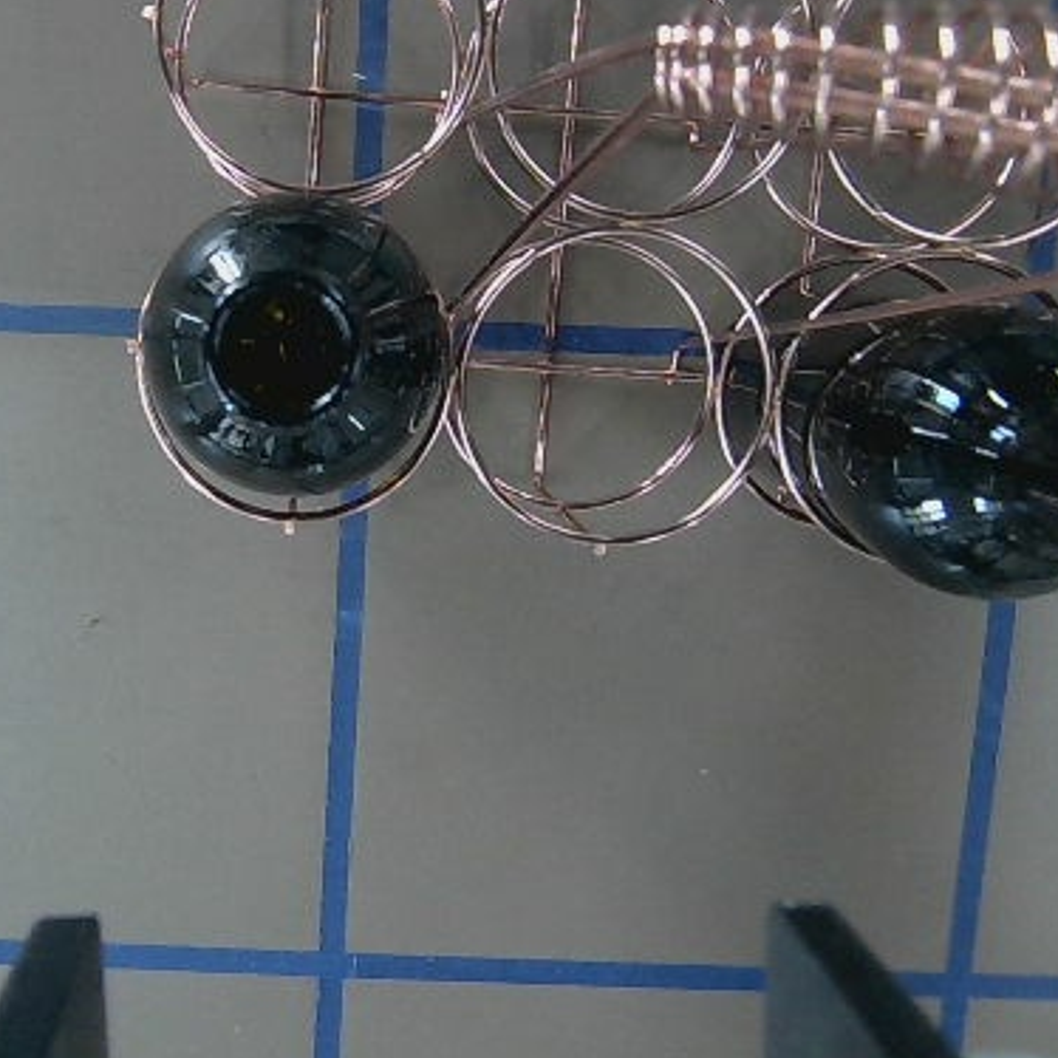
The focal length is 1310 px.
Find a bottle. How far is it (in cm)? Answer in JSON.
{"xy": [983, 445], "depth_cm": 28.9}
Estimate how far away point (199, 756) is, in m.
0.484
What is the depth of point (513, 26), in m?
0.451
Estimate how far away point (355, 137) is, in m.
0.455
